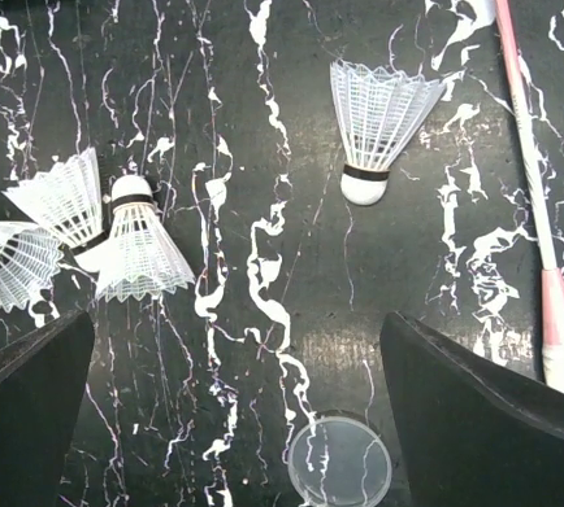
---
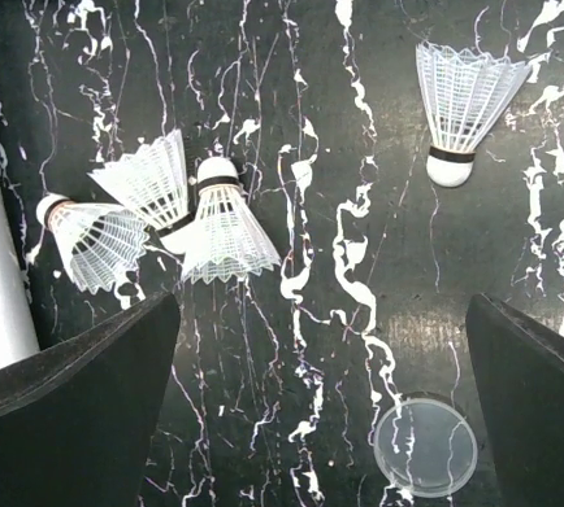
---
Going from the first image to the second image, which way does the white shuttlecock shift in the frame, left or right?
right
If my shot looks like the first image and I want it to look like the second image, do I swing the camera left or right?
left
